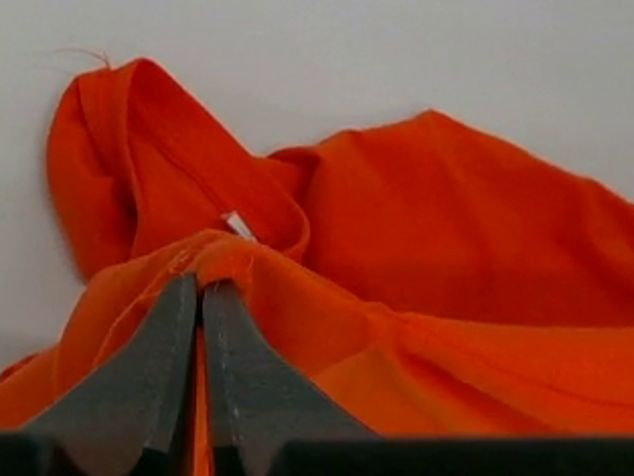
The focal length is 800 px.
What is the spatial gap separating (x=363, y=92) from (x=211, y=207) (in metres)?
0.115

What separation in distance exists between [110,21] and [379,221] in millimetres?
175

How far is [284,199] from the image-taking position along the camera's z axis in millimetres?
382

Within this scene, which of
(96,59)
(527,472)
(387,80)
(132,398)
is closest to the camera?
(527,472)

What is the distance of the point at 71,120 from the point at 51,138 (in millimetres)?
13

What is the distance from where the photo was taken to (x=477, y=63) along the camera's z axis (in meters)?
0.464

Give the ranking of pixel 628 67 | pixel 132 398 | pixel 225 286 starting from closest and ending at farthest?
pixel 132 398
pixel 225 286
pixel 628 67

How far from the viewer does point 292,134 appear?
1.355ft

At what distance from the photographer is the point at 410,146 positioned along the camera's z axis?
0.422 metres

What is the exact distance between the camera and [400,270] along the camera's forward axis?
1.301 feet

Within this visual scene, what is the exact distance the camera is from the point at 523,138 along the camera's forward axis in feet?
1.491

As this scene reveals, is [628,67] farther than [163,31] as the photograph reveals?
Yes

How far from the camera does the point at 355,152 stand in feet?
1.351

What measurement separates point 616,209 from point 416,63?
131 millimetres

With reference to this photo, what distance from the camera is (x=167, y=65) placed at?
40.6 centimetres

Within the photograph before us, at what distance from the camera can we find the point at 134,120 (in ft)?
1.223

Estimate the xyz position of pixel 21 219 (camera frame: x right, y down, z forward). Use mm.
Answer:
(-138, -8, 357)

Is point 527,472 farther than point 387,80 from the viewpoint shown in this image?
No

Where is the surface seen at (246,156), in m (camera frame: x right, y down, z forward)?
(-0.035, -0.040, 0.390)

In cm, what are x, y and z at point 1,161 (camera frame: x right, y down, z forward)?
(-15.1, -3.7, 36.4)

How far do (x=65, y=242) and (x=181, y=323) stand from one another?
0.261 m

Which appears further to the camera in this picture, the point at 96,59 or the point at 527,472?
the point at 96,59
